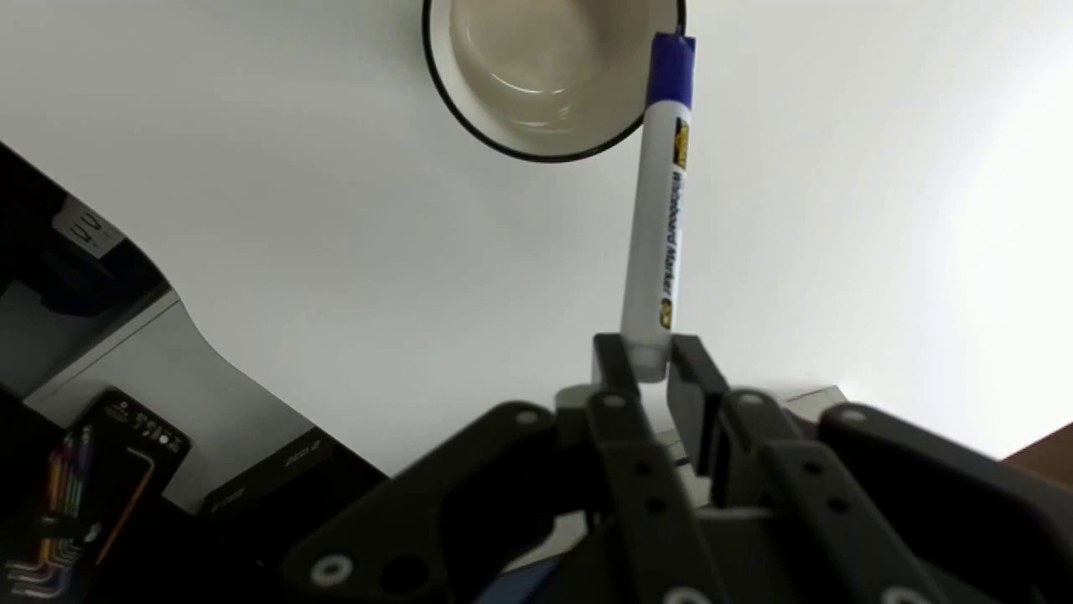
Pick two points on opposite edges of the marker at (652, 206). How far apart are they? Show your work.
Real size: about 1.3 cm
Opposite edges: (635, 205), (681, 210)
Size in the image = sqrt((681 - 635)^2 + (210 - 205)^2) = 46 px
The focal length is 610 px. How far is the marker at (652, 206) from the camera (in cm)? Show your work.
Depth = focal length * real size / size in the image = 610 * 1.3 / 46 = 17.2 cm
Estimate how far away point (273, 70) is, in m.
0.30
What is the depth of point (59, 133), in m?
0.31
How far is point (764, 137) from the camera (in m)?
0.35
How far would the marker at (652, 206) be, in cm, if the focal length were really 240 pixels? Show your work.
Depth = focal length * real size / size in the image = 240 * 1.3 / 46 = 6.8 cm
